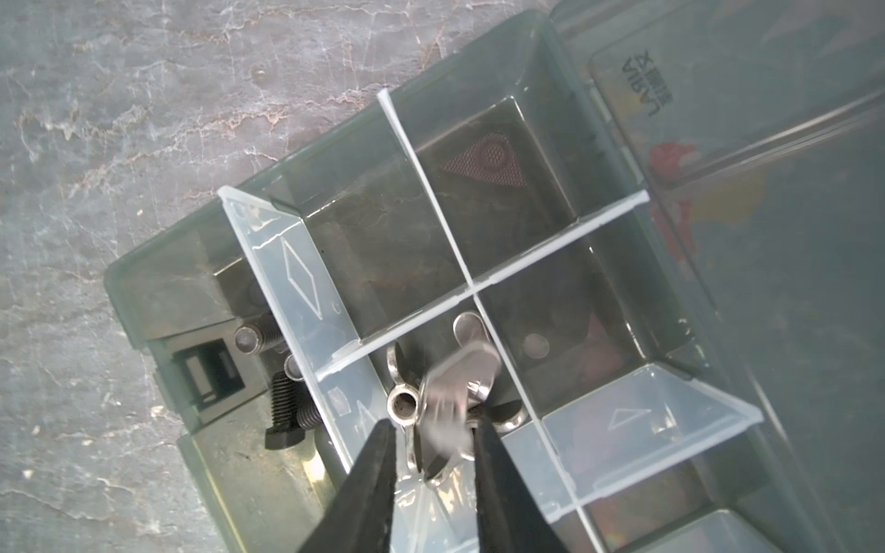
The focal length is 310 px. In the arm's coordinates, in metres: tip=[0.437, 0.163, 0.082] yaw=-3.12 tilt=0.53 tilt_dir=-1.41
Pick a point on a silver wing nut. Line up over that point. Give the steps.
Silver wing nut: pixel (450, 397)
Going straight down, the gripper lands at: (439, 393)
Error right in the picture ≈ 0.005 m
Error up in the picture ≈ -0.001 m
Picture right, in the arm's axes = (cos(yaw), sin(yaw)) = (cos(-3.12), sin(-3.12)) = (-1.000, -0.022)
Picture up, in the arm's axes = (-sin(yaw), cos(yaw)) = (0.022, -1.000)
Move = error right × picture right + error up × picture up = 0.005 × (-1.000, -0.022) + (-0.001) × (0.022, -1.000) = (-0.005, 0.001) m
New position = tip + move = (0.437, 0.163) + (-0.005, 0.001) = (0.432, 0.164) m
Distance to move = √((-0.005)² + 0.001²) = 0.005 m
Already lined up (within 0.02 m)? 0.005 < 0.02, so yes
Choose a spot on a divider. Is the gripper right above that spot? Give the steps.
Divider: pixel (307, 307)
Going straight down, the gripper lands at: (439, 393)
Error right in the picture ≈ -0.052 m
Error up in the picture ≈ 0.036 m
Picture right, in the arm's axes = (cos(yaw), sin(yaw)) = (cos(-3.12), sin(-3.12)) = (-1.000, -0.022)
Picture up, in the arm's axes = (-sin(yaw), cos(yaw)) = (0.022, -1.000)
Move = error right × picture right + error up × picture up = -0.052 × (-1.000, -0.022) + 0.036 × (0.022, -1.000) = (0.053, -0.035) m
New position = tip + move = (0.437, 0.163) + (0.053, -0.035) = (0.490, 0.128) m
Distance to move = √(0.053² + (-0.035)²) = 0.064 m
Lined up (within 0.02 m)? 0.064 ≥ 0.02, so no
